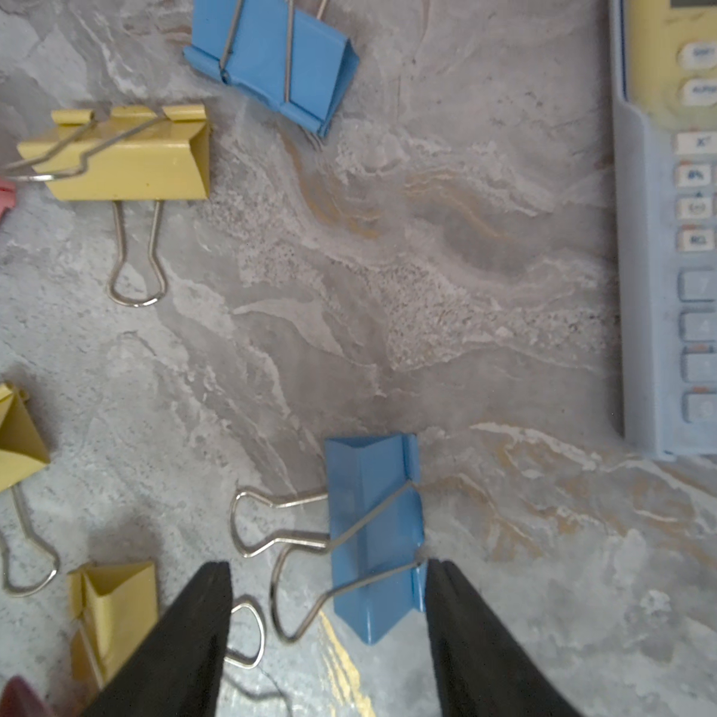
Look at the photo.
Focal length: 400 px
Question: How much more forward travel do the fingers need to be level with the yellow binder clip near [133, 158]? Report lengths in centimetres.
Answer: 7.3 centimetres

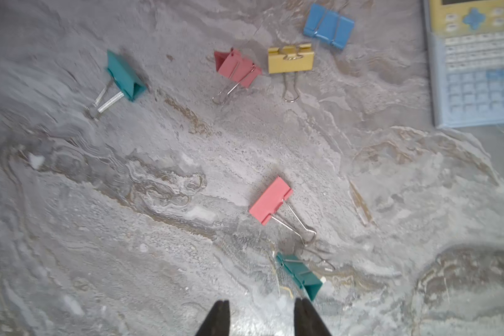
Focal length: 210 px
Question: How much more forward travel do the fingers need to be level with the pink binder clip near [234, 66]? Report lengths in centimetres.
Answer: 18.5 centimetres

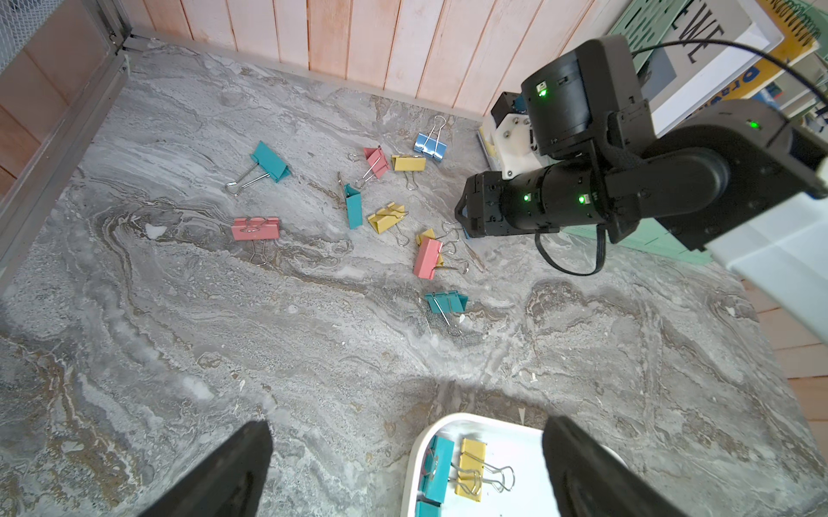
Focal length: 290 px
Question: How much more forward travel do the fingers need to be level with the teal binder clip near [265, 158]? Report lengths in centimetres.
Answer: 35.3 centimetres

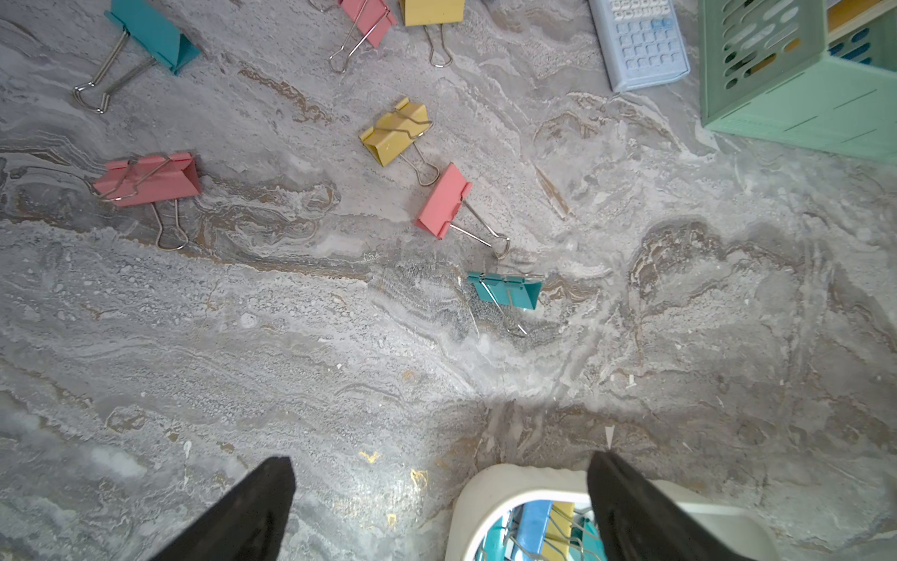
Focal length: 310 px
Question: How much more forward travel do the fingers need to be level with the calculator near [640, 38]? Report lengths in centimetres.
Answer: 28.4 centimetres

